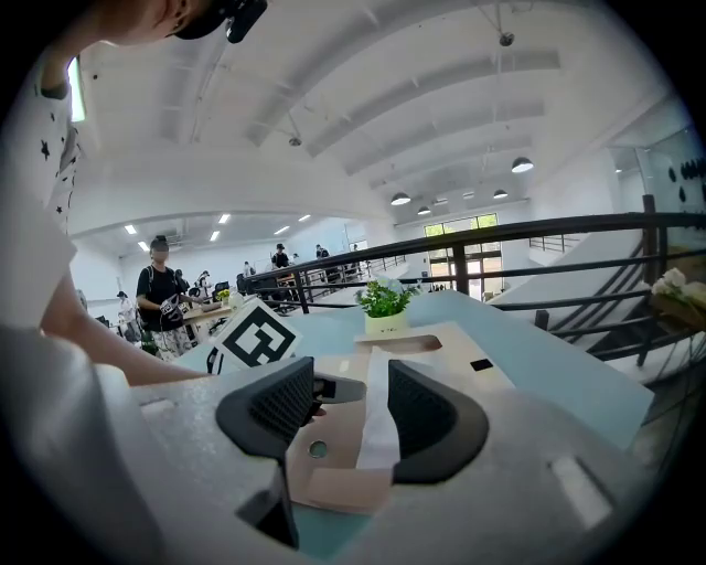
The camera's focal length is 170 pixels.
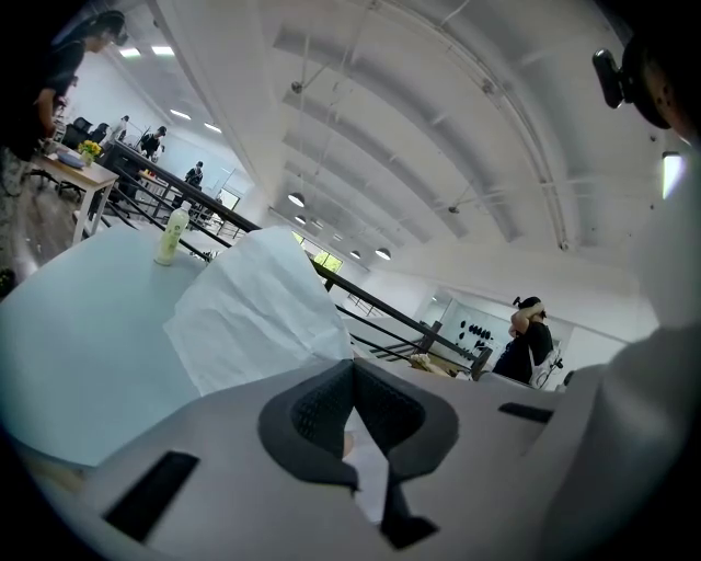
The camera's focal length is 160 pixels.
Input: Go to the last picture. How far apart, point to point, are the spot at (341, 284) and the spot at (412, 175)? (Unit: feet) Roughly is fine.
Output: 12
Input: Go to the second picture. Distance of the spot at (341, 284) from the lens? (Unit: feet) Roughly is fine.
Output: 4
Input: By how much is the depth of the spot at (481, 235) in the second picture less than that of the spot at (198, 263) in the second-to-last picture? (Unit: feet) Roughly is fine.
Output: 4
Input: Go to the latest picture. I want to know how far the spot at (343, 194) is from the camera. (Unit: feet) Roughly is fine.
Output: 18
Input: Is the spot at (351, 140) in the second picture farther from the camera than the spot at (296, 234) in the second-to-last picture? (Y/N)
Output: N
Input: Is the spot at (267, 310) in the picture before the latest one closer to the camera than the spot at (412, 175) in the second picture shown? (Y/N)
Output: Y
